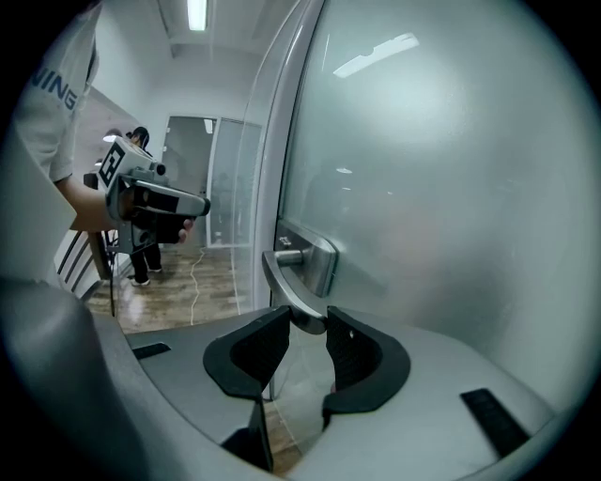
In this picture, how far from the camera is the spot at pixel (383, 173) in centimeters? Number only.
11.2
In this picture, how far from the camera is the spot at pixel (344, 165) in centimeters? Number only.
15.3
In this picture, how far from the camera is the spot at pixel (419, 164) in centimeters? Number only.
8.3
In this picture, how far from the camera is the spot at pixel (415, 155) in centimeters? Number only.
8.5
